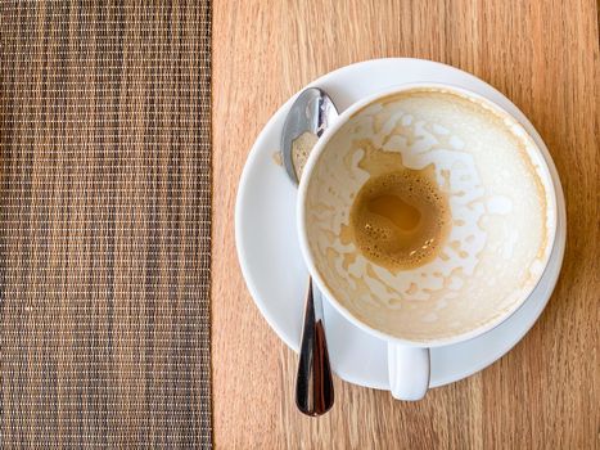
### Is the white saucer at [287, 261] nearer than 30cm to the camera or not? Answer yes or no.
no

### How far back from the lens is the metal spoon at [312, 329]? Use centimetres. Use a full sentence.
The metal spoon at [312, 329] has a depth from the camera of 42.9cm.

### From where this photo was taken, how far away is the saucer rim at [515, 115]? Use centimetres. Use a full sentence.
The depth of the saucer rim at [515, 115] is 43.1cm.

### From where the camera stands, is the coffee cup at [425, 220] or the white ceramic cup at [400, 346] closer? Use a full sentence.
Between the coffee cup at [425, 220] and the white ceramic cup at [400, 346], the lens is nearest to the white ceramic cup.

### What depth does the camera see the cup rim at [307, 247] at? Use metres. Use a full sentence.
In camera coordinates, the cup rim at [307, 247] has a depth of 0.400m.

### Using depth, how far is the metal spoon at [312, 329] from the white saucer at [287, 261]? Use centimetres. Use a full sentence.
The metal spoon at [312, 329] and the white saucer at [287, 261] are 3.3cm apart.

